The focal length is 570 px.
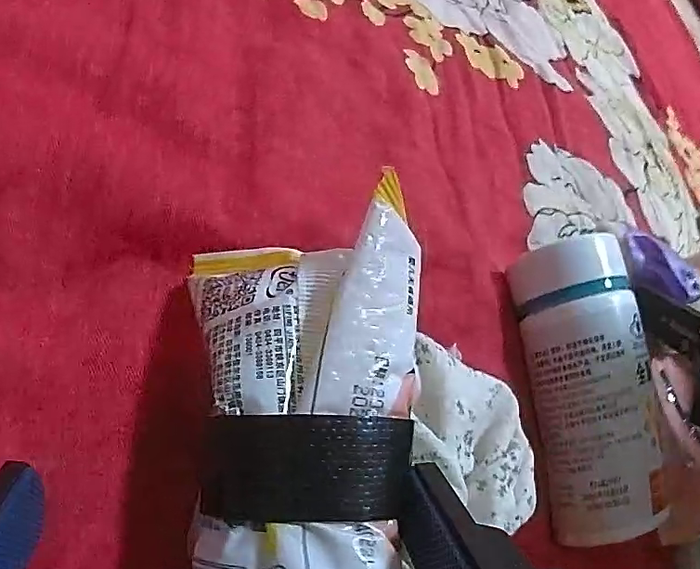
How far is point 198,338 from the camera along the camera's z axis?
0.451 ft

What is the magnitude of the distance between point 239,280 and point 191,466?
46mm

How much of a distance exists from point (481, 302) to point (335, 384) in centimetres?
10.9

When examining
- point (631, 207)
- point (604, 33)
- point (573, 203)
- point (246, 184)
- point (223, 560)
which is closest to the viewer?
point (223, 560)

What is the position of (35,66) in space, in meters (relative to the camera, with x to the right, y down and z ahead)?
(-0.087, -0.065, 0.139)

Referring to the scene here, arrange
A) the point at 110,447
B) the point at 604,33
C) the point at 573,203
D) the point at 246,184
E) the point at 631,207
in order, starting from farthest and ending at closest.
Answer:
the point at 604,33 → the point at 631,207 → the point at 573,203 → the point at 246,184 → the point at 110,447

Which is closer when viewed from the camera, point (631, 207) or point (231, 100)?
point (231, 100)

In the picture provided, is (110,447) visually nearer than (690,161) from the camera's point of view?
Yes

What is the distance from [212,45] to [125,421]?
0.13 meters

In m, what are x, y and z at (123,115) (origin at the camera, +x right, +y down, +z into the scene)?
(-0.062, -0.049, 0.148)

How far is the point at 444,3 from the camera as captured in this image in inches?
11.29

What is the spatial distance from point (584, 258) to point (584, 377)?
41mm

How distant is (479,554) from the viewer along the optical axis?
0.09m

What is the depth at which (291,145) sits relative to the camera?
0.18m

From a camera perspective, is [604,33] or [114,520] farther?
[604,33]

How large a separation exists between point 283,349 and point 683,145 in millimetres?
478

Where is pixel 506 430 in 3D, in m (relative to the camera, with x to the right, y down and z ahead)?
(0.043, 0.037, 0.145)

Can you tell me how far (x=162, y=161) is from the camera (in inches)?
5.84

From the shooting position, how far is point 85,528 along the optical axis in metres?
0.11

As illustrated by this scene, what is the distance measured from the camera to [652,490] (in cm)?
17.5

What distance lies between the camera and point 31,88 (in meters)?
0.14

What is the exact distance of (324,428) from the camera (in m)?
0.10
